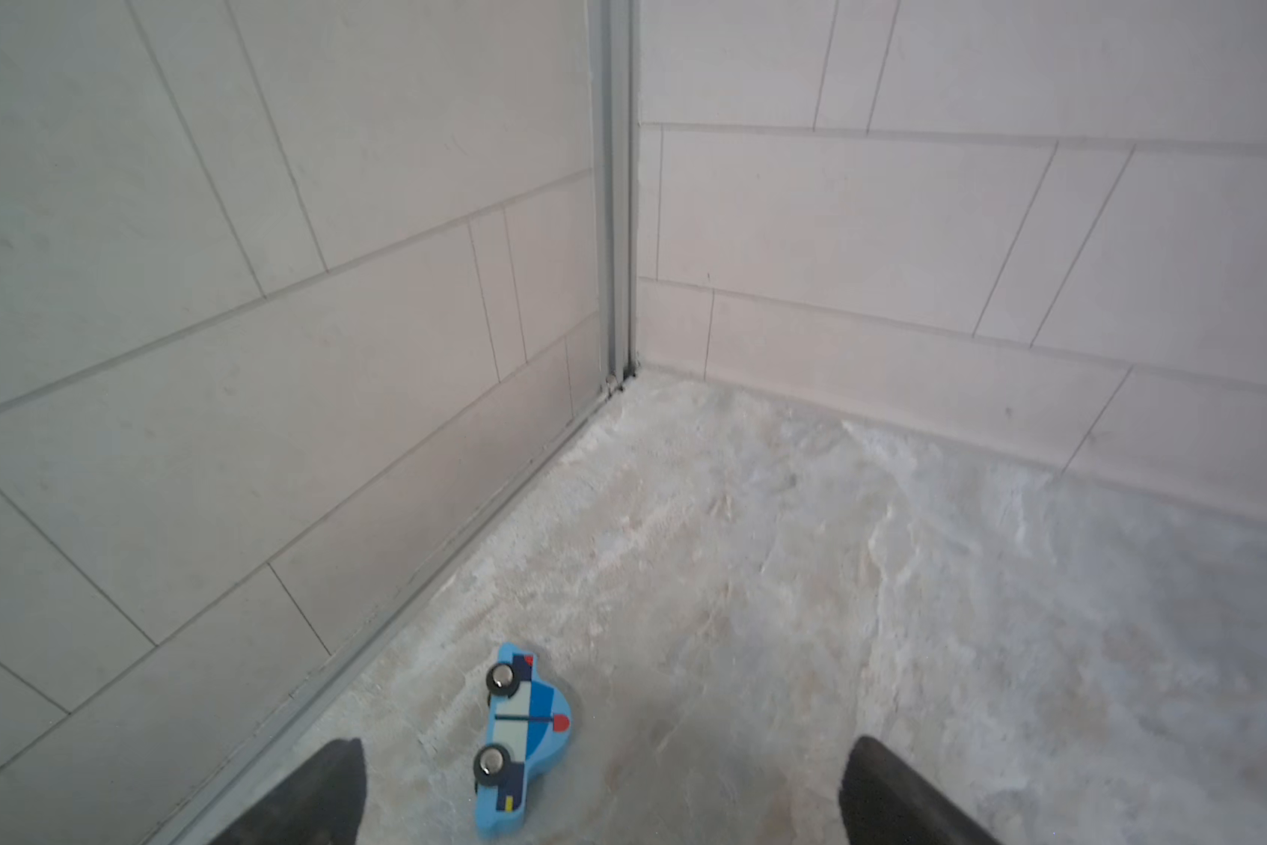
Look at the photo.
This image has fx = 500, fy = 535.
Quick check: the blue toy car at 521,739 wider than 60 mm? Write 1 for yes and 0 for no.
0
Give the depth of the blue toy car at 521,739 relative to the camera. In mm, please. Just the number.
226
